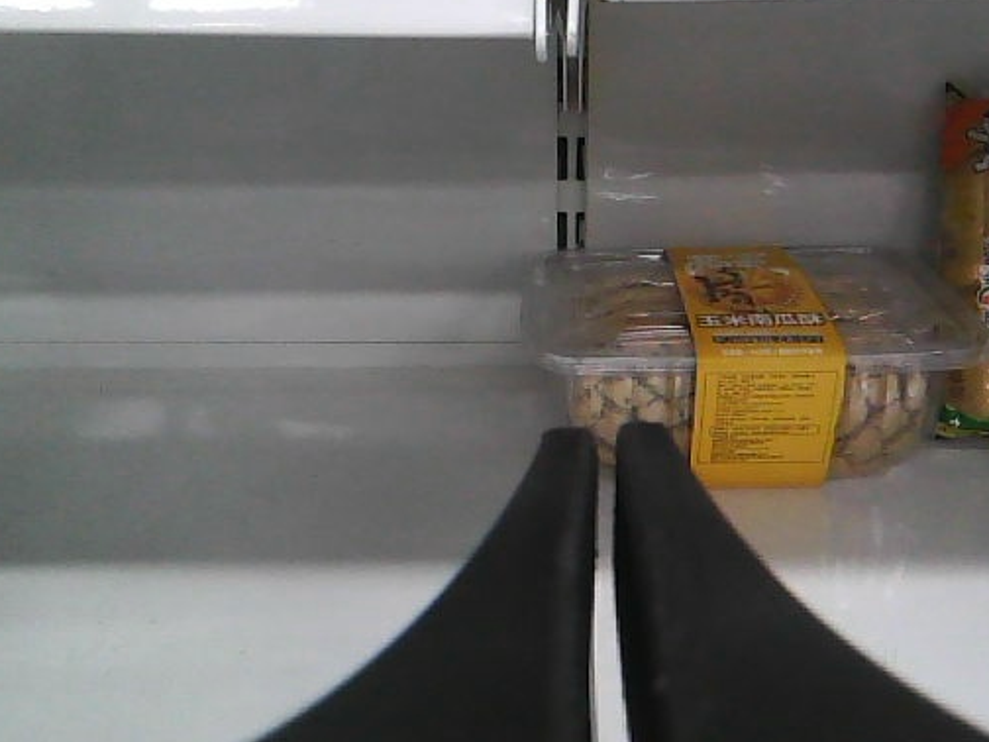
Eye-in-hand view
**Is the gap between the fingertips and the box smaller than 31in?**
yes

